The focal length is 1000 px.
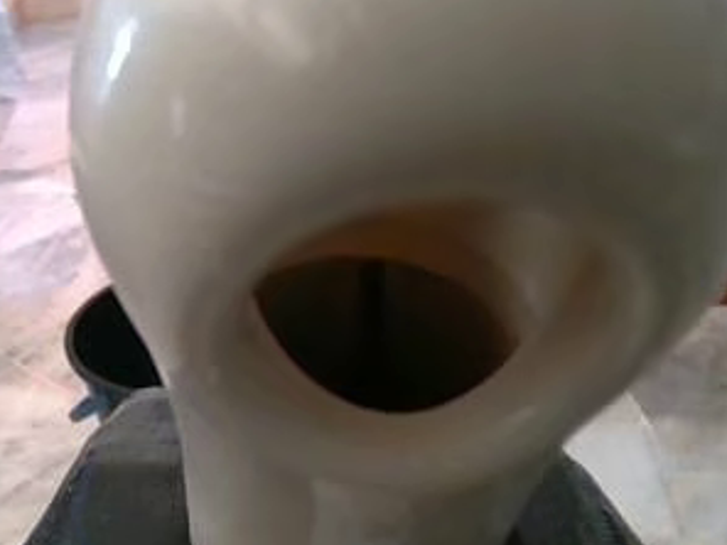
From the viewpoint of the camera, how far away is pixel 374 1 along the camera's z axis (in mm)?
57

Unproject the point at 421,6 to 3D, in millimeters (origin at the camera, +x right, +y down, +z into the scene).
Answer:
(3, -14, 57)

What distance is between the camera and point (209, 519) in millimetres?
62

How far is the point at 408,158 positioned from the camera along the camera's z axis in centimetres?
5.8

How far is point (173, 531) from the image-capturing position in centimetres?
6.7

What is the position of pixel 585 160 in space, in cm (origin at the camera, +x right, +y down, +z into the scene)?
(1.3, -0.6, 6.1)

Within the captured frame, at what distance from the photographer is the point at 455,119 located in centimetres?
5.8

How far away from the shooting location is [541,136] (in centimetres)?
5.9

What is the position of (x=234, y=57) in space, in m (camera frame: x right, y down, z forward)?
(-0.007, -0.012, 0.057)

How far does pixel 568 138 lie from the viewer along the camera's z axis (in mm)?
60

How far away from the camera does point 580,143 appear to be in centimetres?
6.0

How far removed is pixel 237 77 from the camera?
0.188ft
